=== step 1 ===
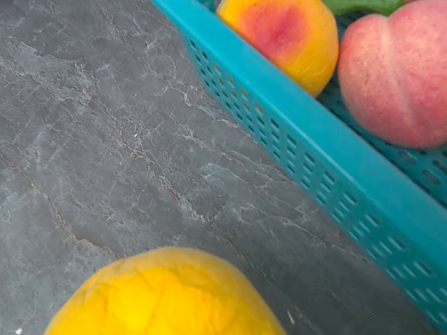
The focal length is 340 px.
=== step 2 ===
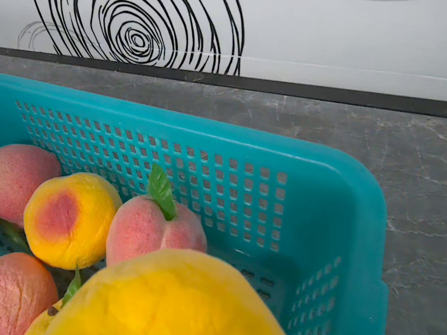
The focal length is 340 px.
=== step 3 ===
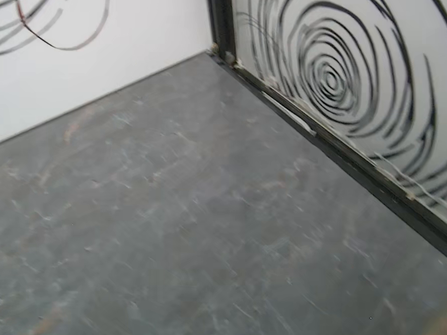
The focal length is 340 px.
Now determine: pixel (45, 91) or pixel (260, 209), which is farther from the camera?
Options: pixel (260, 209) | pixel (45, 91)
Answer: pixel (45, 91)
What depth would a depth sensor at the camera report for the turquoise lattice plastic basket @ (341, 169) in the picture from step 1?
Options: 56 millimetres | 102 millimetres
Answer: 102 millimetres
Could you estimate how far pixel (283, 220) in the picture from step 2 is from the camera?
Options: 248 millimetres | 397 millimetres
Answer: 248 millimetres
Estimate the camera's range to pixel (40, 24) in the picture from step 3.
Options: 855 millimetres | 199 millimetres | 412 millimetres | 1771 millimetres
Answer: 412 millimetres
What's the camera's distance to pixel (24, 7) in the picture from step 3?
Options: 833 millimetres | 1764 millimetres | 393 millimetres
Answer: 393 millimetres
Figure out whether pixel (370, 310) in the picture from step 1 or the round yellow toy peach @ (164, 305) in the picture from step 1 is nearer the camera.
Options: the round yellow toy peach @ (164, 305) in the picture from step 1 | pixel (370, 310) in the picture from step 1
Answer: the round yellow toy peach @ (164, 305) in the picture from step 1
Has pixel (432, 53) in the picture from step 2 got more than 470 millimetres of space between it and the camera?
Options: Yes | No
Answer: No
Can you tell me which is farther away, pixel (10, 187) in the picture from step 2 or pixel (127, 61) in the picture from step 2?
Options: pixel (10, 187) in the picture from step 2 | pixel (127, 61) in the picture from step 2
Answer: pixel (127, 61) in the picture from step 2
